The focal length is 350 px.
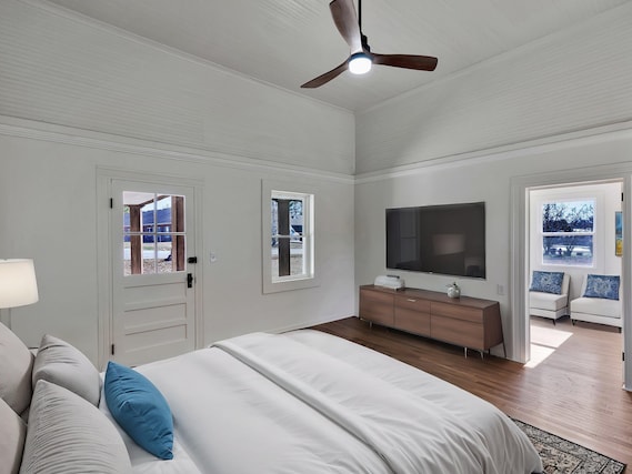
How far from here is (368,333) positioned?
15.7 feet

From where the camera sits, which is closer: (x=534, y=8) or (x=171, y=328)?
(x=534, y=8)

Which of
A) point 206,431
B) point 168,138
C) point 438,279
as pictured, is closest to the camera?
point 206,431

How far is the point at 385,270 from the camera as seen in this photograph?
5.22 m

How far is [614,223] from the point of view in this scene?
5.38 metres

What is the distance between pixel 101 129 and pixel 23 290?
6.03 ft

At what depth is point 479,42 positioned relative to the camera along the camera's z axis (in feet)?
12.0

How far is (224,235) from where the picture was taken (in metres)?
4.24

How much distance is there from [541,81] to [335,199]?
2.91m

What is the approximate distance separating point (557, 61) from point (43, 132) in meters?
4.96

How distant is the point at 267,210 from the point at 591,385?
12.7ft

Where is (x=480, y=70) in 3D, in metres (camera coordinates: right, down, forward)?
(1.93, -1.96, 4.09)

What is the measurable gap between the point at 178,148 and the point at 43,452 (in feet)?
11.2

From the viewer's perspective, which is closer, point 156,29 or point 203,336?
point 156,29

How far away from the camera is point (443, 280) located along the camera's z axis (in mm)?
4540

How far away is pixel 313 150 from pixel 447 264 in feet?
8.12

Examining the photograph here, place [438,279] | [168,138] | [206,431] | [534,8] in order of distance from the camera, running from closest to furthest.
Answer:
[206,431] < [534,8] < [168,138] < [438,279]

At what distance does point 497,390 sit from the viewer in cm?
310

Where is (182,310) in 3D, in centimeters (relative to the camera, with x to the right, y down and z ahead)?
(-152, 84, 393)

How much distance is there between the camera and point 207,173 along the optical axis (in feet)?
13.4

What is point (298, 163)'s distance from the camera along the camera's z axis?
4.94 meters

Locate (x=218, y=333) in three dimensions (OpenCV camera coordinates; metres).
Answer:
(-1.19, 1.18, 4.20)

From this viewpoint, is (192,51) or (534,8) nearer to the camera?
(534,8)
